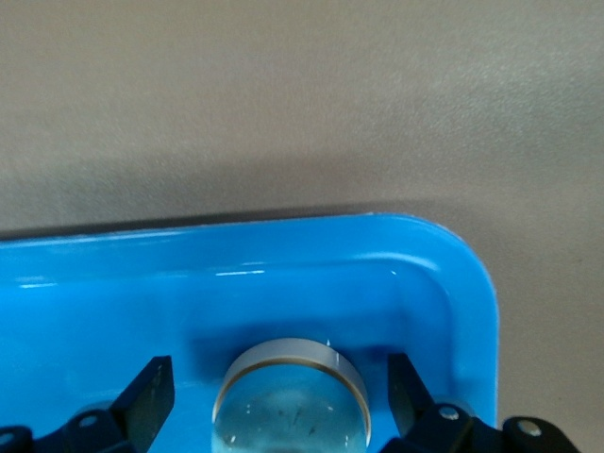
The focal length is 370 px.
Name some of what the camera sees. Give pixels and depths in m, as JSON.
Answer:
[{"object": "blue bell", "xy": [290, 395], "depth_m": 0.124}]

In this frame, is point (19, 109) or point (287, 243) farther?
point (19, 109)

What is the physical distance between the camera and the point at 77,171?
14.4 cm

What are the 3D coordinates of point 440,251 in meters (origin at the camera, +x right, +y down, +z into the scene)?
(0.041, 0.007, 0.110)

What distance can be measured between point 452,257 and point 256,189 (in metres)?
0.074

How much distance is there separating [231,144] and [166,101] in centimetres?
2.9

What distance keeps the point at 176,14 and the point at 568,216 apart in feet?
0.534

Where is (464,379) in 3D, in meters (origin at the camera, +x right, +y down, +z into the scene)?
(0.052, 0.049, 0.117)

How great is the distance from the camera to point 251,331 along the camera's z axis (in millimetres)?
152

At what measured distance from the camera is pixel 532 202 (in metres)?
0.136

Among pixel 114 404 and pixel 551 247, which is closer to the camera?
pixel 114 404

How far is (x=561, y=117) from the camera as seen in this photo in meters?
0.129

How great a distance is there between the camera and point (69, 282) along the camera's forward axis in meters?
0.153

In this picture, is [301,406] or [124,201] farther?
[124,201]

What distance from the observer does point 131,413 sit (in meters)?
0.114

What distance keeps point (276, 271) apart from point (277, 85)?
7.1 centimetres

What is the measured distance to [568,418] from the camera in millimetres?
152

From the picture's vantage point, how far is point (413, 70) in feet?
0.424
